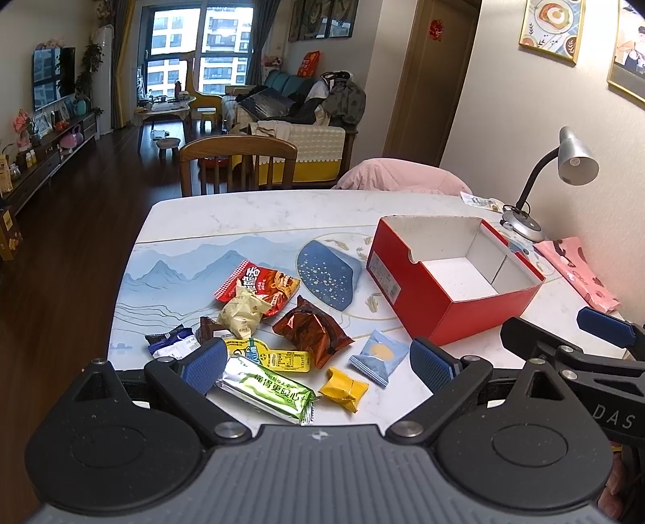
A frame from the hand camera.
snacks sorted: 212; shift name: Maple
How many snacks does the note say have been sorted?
212 snacks

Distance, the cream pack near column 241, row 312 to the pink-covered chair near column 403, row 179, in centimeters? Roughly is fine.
86 cm

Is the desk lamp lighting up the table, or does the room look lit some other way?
The lamp looks off, and daylight comes in through the far window.

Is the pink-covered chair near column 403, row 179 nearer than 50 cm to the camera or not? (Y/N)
N

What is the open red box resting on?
The open red box is resting on the white marble-look table.

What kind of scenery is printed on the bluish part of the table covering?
Blue mountains

